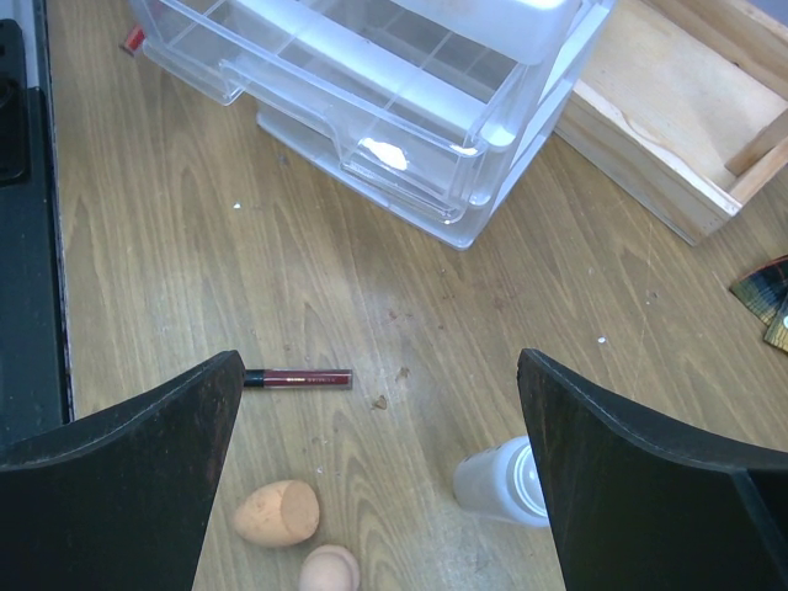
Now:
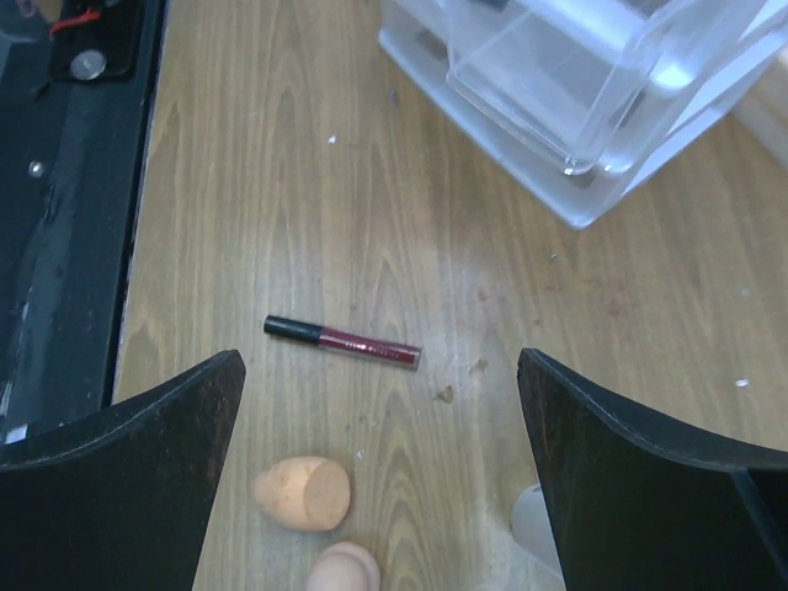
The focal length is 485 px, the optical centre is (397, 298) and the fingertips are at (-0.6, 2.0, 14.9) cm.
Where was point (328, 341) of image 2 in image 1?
[271, 381]
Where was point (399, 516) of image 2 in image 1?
[363, 512]
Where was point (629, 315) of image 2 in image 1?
[511, 306]
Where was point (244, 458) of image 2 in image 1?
[219, 499]
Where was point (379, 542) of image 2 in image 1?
[352, 538]
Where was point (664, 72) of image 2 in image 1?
[495, 134]
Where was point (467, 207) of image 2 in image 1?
[365, 243]
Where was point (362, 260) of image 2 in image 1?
[286, 305]
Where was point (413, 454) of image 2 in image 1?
[364, 459]
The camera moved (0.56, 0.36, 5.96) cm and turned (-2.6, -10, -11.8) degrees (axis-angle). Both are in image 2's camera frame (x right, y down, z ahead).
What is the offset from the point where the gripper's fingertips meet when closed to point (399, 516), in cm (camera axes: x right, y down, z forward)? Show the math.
Same point in image 1: (363, 512)
Lens distortion: small
Without the rotation = (363, 512) rotated by (2.6, 10, 11.8) degrees = (407, 483)
Disparity in y = 483 - 516 = -33 px
Pixels from centre = 483 - 298 = 185 px
Depth = (focal length · move down - pixels from centre · move ahead) / disparity = (485 · 0.36 - 185 · 5.96) / (-33) = (174.6 - 1102.6) / (-33) = -928 / (-33) = 28.1 cm
Right of the camera = (x - centre x) · depth / focal length = (399 - 397) · 28.1 / 485 = 0.1 cm
Down from the camera = (y - centre y) · depth / focal length = (516 - 298) · 28.1 / 485 = 12.6 cm
Offset = (right, down, depth) - fingertips = (0.1, 12.6, 28.1) - (-0.6, 2.0, 14.9) = (0.7, 10.6, 13.2) cm
Between the fingers? no
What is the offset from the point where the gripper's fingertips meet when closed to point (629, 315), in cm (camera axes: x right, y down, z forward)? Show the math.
Same point in image 1: (511, 306)
Lens distortion: small, but the shift is too small to rely on once the turn is undone
Depth ≈ 32.0 cm
Right of the camera ≈ 15.5 cm
Down from the camera ≈ 1.2 cm
Offset = (right, down, depth) - fingertips = (15.5, 1.2, 32.0) - (-0.6, 2.0, 14.9) = (16.1, -0.8, 17.1) cm
Between the fingers? no
